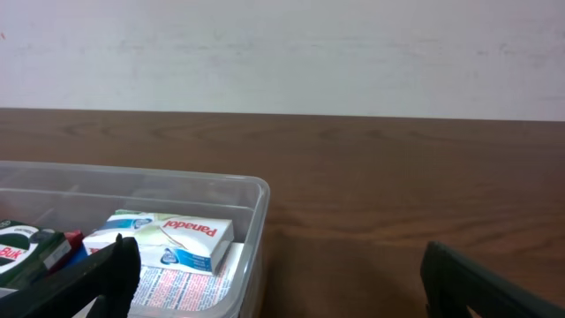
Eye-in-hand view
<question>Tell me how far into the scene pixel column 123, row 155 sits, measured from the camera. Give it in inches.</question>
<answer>19.3 in.</answer>
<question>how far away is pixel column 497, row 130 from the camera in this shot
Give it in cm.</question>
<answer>53.6 cm.</answer>
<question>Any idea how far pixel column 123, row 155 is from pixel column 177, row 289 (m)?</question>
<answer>0.342 m.</answer>
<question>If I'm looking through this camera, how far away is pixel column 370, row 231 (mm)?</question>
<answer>329 mm.</answer>
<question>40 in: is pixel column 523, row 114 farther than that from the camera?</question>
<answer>No.</answer>
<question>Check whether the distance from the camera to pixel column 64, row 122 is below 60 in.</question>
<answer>Yes.</answer>
